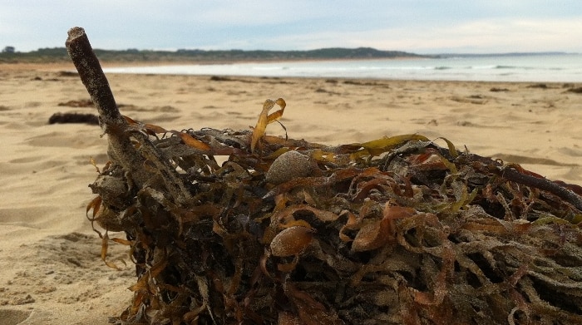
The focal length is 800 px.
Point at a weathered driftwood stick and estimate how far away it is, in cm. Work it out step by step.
Location: (120, 122)
Endpoints: (68, 32), (180, 204)
Size in pixels = sqrt((180 - 68)^2 + (204 - 32)^2) = 205 px
Physical size ≈ 16.0 cm
Depth = focal length * physical size / size in pixels = 800 * 16.0 / 205 = 62.4 cm
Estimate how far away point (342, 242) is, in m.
0.60
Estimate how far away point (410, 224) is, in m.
0.58
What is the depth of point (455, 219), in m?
0.61
